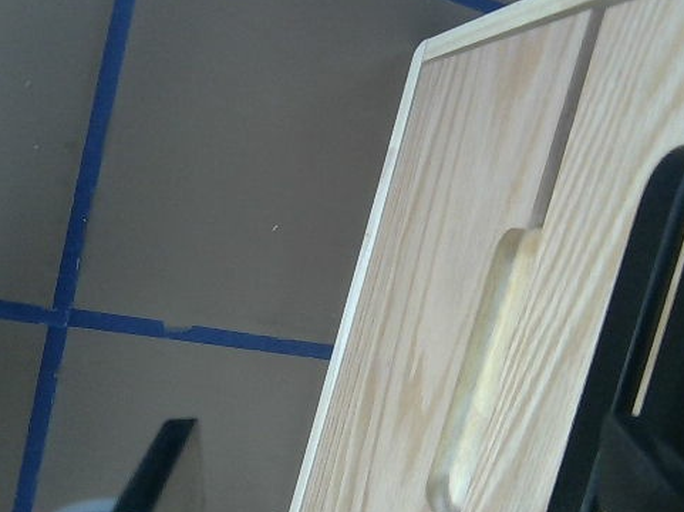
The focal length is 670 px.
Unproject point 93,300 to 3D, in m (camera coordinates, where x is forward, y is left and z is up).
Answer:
(0.366, 0.136, -0.025)

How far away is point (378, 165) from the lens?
1.355ft

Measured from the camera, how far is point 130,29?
356mm

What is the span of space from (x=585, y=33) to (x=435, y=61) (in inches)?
5.16

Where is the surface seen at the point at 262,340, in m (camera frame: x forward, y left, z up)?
(0.401, 0.048, -0.051)

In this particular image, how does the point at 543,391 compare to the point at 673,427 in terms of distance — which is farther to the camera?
the point at 543,391

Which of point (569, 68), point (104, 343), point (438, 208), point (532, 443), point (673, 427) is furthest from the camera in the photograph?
point (104, 343)

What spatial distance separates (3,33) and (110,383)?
0.624 ft

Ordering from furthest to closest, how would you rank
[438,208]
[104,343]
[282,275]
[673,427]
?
[282,275] > [104,343] > [438,208] > [673,427]

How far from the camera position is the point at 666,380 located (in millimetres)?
162

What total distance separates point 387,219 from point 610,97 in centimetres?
17.2

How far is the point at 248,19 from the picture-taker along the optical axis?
0.376m

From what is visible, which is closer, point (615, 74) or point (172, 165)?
point (615, 74)

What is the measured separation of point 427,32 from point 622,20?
18.7 centimetres

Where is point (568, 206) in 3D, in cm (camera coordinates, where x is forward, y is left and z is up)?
(24.1, -8.2, 1.8)

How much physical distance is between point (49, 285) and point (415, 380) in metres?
0.201

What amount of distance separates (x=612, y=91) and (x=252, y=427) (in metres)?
0.279

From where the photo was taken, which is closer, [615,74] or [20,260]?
[615,74]

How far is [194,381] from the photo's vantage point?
1.277ft

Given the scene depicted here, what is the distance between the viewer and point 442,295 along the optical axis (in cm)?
31.1

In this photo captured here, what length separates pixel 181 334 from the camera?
15.11 inches

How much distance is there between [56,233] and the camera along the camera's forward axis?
355 mm

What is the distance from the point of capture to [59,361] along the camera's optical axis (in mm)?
363
